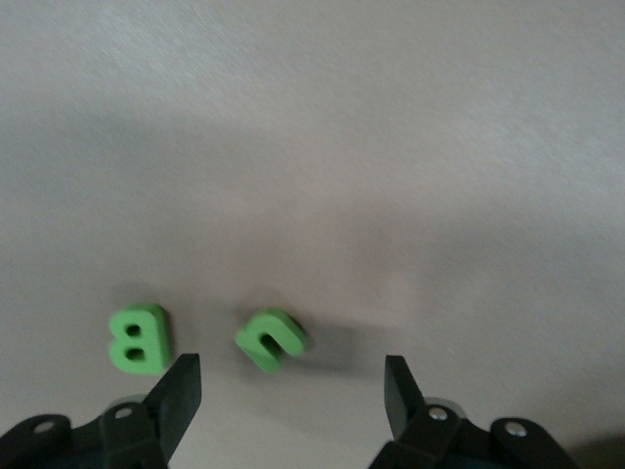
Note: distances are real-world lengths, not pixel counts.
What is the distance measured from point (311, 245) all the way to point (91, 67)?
0.372 ft

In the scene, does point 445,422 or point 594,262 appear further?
point 594,262

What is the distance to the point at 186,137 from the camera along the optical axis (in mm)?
153

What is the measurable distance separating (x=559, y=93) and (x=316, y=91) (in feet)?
0.295

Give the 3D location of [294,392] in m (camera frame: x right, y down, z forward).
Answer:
(-0.010, 0.072, 0.178)

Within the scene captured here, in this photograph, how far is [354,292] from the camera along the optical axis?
16.4cm

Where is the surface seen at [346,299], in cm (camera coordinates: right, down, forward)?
(1.3, 2.6, 16.5)

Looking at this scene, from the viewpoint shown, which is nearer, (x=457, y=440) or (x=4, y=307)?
(x=457, y=440)

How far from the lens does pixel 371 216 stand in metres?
0.155

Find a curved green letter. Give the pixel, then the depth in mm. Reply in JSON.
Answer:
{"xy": [271, 339], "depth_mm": 171}

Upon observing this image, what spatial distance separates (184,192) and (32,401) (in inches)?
5.46

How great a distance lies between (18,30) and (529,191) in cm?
21.1

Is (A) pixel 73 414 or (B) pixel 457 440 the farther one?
(A) pixel 73 414

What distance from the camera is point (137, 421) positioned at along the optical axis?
10.5 cm

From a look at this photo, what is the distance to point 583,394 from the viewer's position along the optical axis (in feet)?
0.546

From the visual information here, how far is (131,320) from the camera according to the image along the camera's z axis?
166 millimetres

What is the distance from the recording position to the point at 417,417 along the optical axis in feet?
0.356

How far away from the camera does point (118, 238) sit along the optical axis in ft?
0.545
